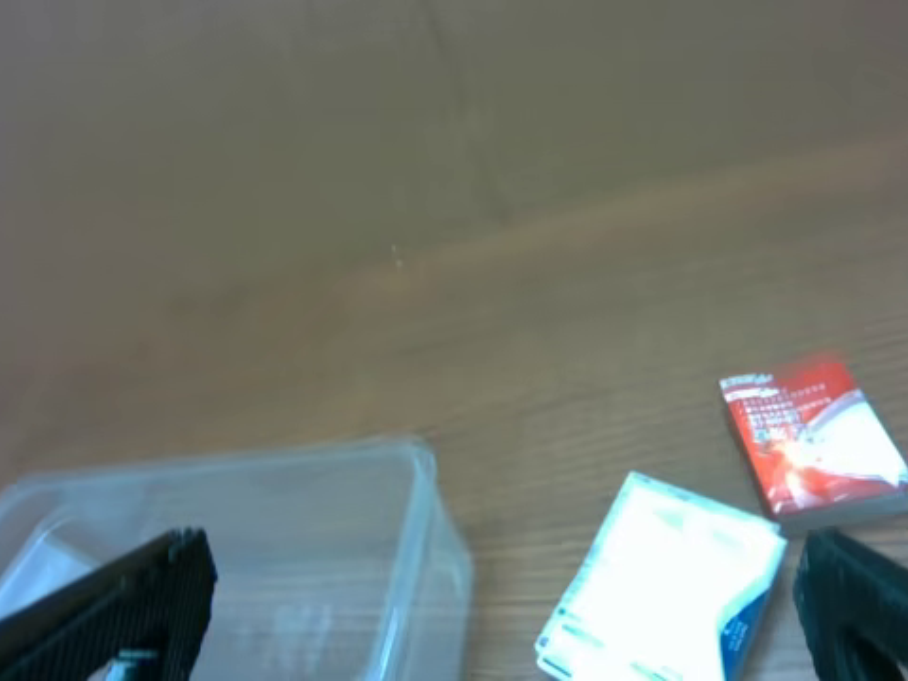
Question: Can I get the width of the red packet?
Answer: 7.0 cm

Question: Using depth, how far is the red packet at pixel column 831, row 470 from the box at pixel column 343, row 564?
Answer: 29.8 cm

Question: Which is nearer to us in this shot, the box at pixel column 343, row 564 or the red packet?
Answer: The red packet

